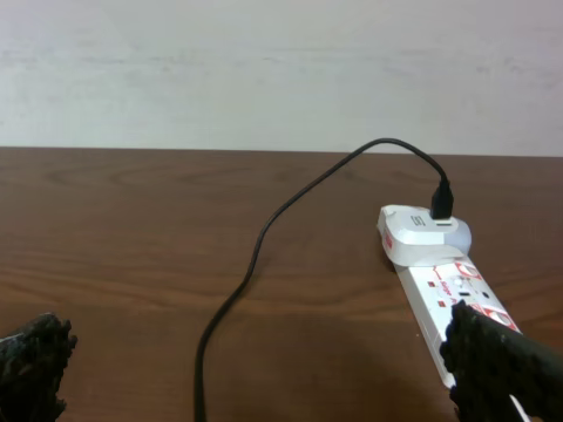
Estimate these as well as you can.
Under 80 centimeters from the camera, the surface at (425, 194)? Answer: yes
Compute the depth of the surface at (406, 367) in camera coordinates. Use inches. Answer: 11.0 inches
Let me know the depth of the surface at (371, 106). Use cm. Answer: 58.9 centimeters
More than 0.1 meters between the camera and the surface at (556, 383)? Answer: no
